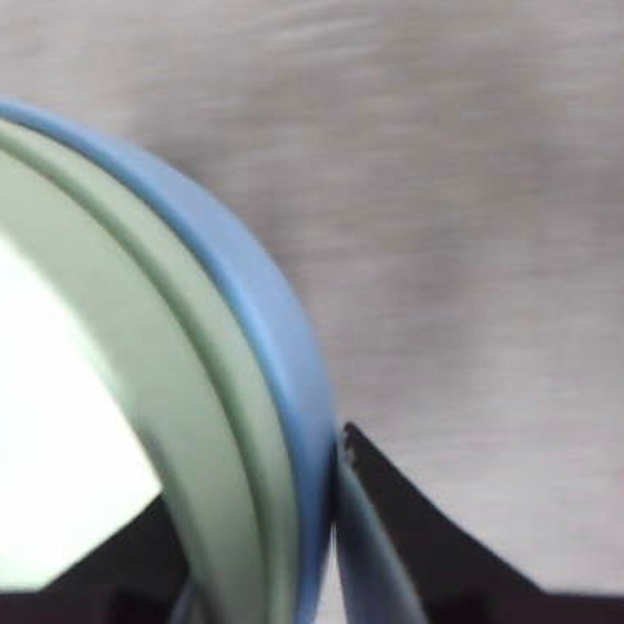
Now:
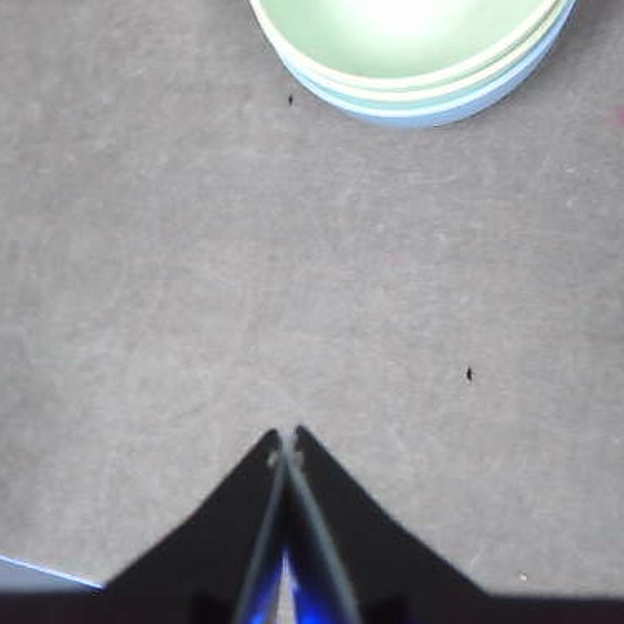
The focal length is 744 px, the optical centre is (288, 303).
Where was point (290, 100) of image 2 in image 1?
hidden
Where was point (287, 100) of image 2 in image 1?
hidden
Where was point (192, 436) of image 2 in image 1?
out of view
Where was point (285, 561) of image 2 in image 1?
on the gripper
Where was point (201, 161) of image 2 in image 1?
hidden
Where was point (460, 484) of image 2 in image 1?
out of view
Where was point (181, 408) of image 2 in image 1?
out of view
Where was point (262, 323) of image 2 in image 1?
out of view
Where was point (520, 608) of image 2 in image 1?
on the gripper
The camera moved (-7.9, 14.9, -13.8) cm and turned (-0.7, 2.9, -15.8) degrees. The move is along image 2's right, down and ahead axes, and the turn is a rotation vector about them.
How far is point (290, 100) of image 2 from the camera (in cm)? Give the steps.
Match in image 1: hidden, so can't triangulate
Estimated depth ≈ 38.6 cm
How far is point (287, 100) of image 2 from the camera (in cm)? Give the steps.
Match in image 1: hidden, so can't triangulate
Estimated depth ≈ 38.5 cm
